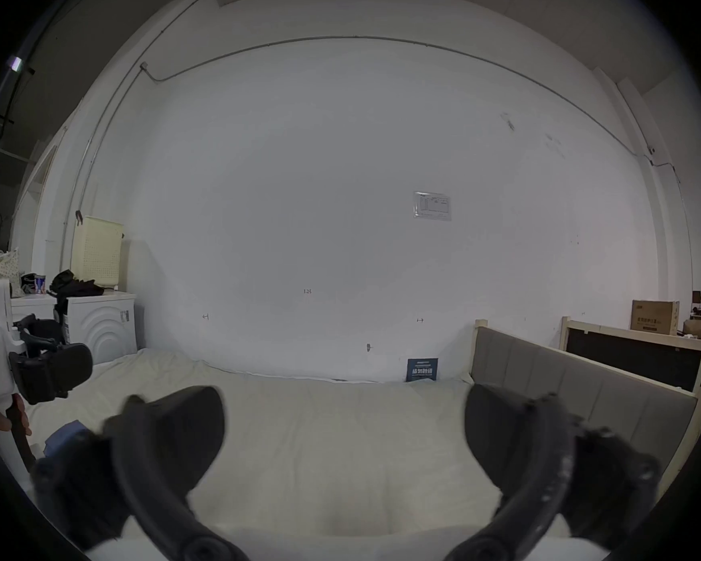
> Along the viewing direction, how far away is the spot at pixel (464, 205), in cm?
121 cm
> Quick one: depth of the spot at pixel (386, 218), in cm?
121 cm
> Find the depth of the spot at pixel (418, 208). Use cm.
121 cm
